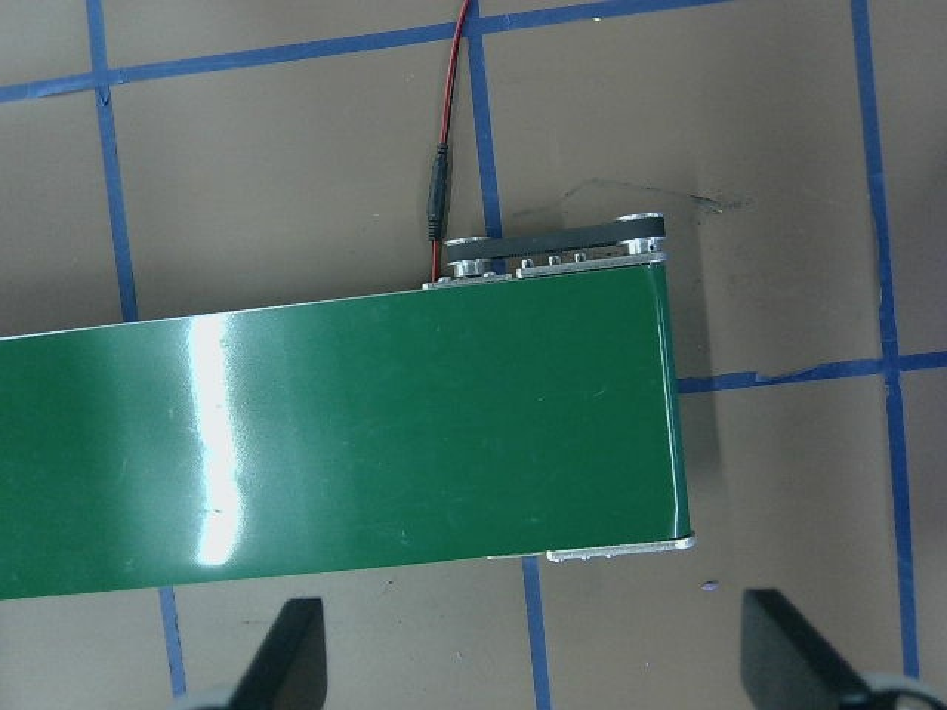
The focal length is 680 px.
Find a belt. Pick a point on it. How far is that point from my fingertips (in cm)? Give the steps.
Where the fingertips would meet: pixel (528, 607), depth ≈ 16.0 cm
Belt: pixel (342, 445), depth ≈ 38.2 cm
Forward = object depth − fingertip depth = 38.2 − 16.0 = 22.2 cm
Right of the fingertips ≈ -8.9 cm
Down from the fingertips ≈ -0.7 cm
Total distance = √(forward² + right² + down²) = √(22.2² + (-8.9)² + (-0.7)²) = 23.9 cm
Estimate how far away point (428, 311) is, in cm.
37.5
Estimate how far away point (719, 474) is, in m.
0.437
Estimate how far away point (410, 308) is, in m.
0.375
